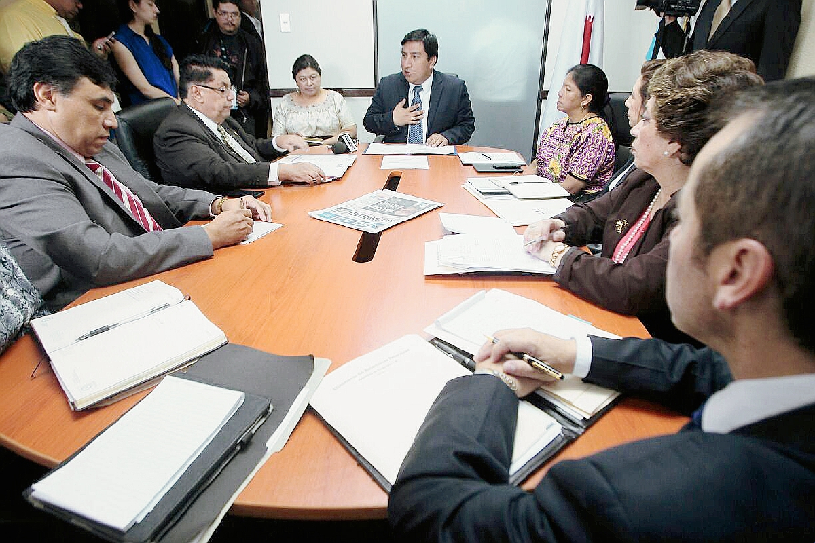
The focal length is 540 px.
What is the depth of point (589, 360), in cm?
67.3
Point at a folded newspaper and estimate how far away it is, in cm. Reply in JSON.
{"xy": [375, 211], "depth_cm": 135.4}
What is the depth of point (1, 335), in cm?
75.9
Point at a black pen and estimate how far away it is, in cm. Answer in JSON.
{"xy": [121, 322], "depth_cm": 80.2}
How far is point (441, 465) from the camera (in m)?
0.529
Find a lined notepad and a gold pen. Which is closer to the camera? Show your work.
Lined notepad: at (141, 454), depth ≈ 56.6 cm
Gold pen: at (534, 362), depth ≈ 66.1 cm
Comparison: 56.6 < 66.1
Answer: lined notepad
